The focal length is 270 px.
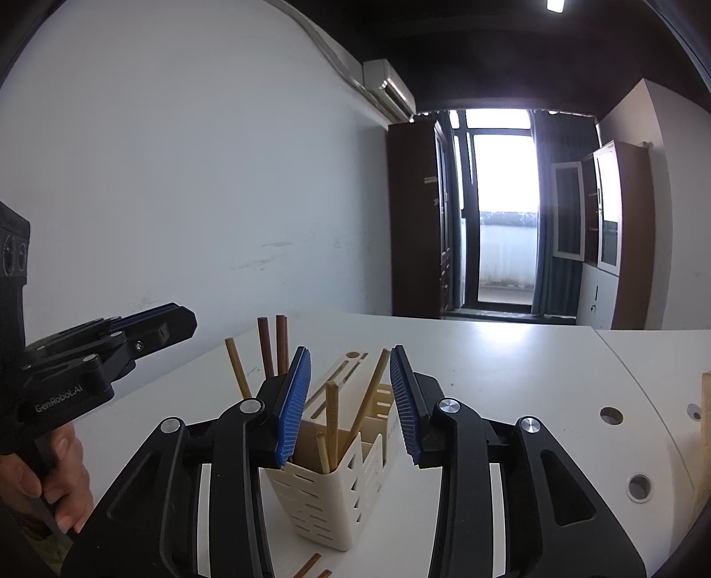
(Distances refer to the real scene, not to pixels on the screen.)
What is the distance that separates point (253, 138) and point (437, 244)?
155.9 centimetres

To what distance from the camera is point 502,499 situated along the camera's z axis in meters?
0.224

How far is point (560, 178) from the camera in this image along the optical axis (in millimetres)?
1964

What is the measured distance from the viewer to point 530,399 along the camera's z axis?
404mm

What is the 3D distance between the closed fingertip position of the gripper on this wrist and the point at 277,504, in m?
0.279

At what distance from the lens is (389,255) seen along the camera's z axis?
2.168m

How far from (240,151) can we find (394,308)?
5.884ft

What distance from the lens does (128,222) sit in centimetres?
50.1

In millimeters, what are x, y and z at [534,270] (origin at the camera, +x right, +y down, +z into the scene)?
(2002, -233, 2593)

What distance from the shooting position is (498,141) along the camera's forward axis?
93.91 inches

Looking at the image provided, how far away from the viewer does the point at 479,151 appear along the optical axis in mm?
2542

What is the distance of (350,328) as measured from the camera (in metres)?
0.845

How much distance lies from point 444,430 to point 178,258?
2.627ft

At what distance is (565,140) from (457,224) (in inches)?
62.51

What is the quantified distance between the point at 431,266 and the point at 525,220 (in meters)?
1.436

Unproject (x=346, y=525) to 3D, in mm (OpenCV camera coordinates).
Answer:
(-8, 201, 171)

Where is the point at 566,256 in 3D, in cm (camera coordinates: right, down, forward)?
(209.0, -34.7, 210.9)

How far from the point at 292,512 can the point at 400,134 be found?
2.302 m

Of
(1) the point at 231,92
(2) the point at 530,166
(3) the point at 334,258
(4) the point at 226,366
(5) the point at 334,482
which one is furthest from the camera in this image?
(2) the point at 530,166

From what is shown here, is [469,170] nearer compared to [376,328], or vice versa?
[376,328]

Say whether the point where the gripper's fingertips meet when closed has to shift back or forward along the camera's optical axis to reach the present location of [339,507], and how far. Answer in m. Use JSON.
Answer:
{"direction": "forward", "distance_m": 0.031}

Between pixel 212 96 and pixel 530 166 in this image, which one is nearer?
pixel 212 96

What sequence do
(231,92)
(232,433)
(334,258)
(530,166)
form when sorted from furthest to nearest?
1. (530,166)
2. (334,258)
3. (231,92)
4. (232,433)

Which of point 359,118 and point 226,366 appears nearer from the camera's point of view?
point 226,366

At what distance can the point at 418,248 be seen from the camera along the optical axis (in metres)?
2.100

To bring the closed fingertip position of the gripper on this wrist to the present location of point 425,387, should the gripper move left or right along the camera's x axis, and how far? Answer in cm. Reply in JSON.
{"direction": "right", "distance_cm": 2.6}

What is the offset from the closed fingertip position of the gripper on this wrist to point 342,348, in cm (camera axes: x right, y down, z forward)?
(-3.6, 11.1, 57.7)
